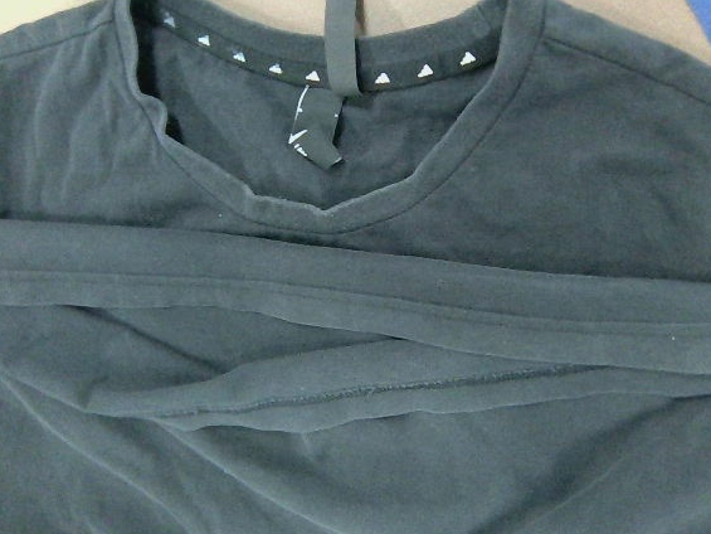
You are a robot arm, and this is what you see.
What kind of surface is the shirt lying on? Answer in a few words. A light tan surface
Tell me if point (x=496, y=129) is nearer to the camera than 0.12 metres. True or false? false
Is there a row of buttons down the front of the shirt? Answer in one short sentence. No, there are no buttons visible on the front of the shirt.
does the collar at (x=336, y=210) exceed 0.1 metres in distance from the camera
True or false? true
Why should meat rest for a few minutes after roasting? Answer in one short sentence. Resting helps the meat keep more of its juices when it is cut.
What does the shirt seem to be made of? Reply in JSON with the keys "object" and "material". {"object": "shirt", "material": "soft knit fabric"}
